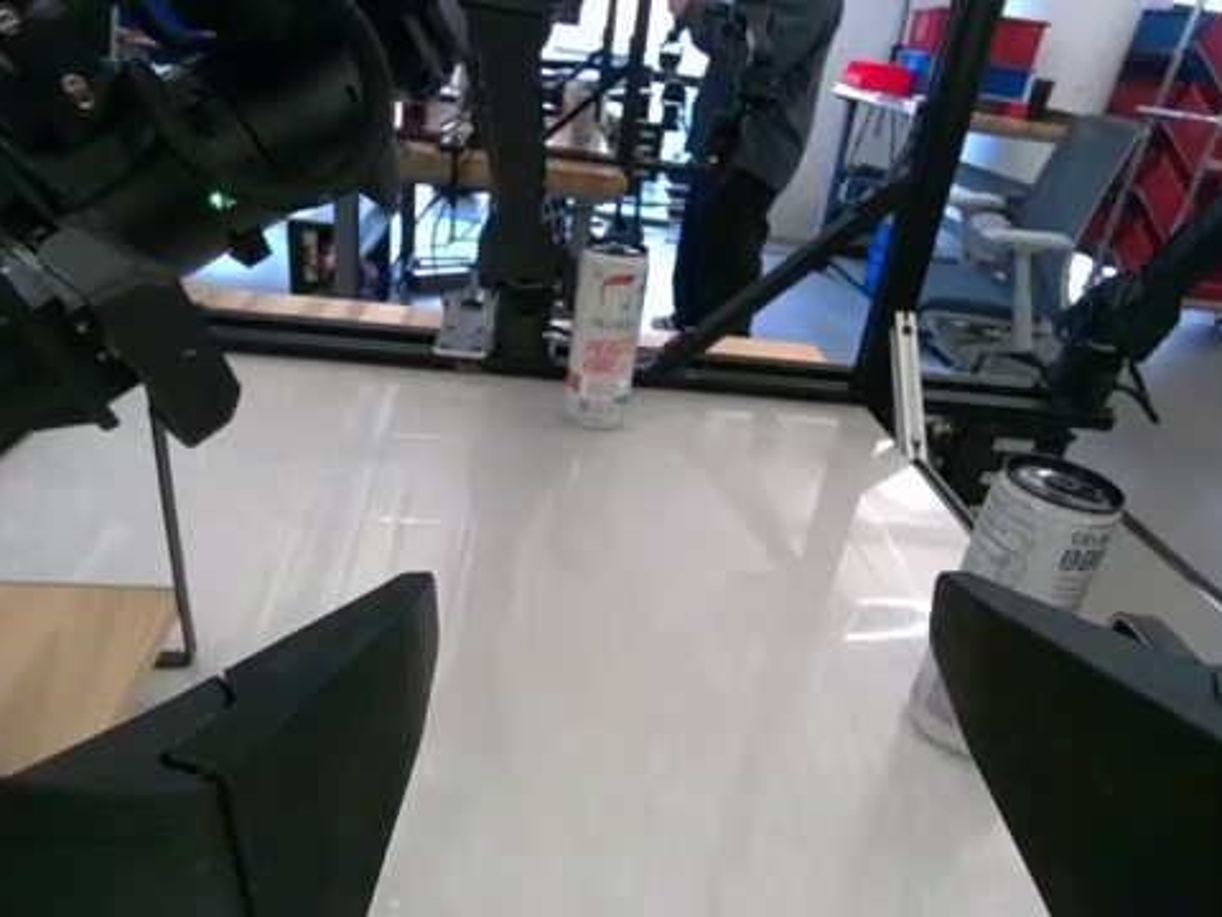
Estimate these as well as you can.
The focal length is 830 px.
How much is the width of the white can at pixel x=612, y=271, in m? Answer in JSON. -> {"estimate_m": 0.056}
Tell me the actual length of the white can at pixel x=612, y=271. Report lengths in m. Answer in JSON. -> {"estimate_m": 0.165}
